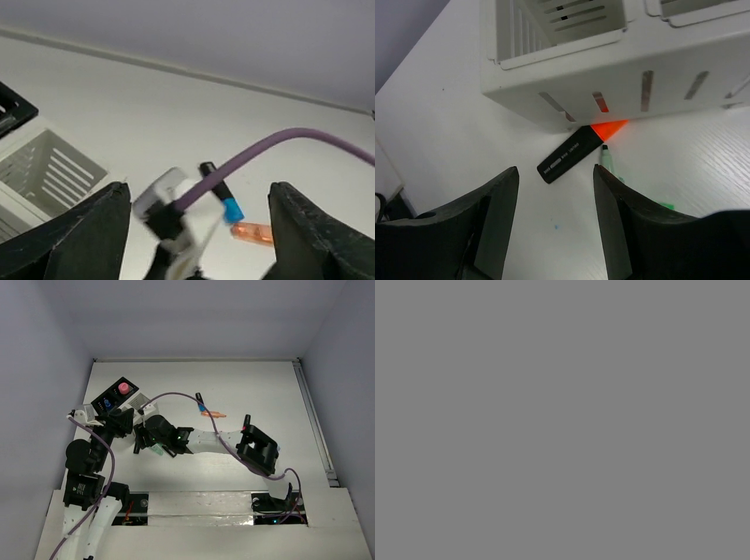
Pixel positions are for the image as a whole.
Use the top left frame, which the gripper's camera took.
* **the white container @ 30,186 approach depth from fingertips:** 16.3 cm
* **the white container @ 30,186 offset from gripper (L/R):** 18.8 cm left
